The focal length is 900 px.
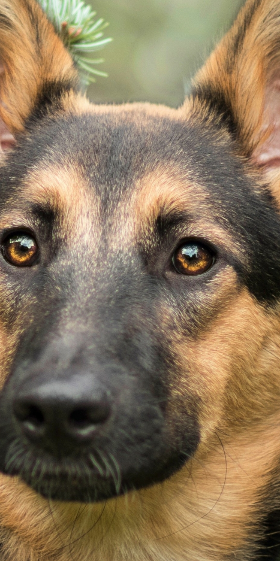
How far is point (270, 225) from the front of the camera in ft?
10.3

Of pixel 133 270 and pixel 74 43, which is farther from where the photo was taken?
pixel 74 43

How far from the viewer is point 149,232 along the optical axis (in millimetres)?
2925

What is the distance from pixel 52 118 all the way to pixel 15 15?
1.25ft

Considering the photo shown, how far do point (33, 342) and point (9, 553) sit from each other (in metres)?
0.75

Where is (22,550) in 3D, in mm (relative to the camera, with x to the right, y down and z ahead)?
(-370, 851, 2772)

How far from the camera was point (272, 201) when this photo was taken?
319 cm

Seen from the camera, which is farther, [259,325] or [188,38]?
[188,38]

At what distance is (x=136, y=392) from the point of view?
7.96 feet

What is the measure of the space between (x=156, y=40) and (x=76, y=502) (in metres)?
4.58

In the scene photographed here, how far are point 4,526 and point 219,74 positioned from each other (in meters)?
1.78

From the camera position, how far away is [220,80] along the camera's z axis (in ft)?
11.0

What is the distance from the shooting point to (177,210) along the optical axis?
2.96 meters

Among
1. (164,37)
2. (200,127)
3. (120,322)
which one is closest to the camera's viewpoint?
(120,322)

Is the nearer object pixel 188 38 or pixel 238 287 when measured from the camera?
pixel 238 287

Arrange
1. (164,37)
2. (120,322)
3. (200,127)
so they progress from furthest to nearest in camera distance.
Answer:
(164,37) → (200,127) → (120,322)

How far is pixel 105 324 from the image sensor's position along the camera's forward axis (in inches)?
99.7

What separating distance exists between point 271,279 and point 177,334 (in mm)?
464

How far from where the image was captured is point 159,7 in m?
6.48

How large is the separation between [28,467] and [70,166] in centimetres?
112

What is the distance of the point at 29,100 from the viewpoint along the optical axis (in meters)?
3.40

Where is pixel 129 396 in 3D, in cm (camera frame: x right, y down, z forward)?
(-3, 31, 239)

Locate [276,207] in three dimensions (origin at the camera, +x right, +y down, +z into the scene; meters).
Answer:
(0.48, -0.25, 3.18)
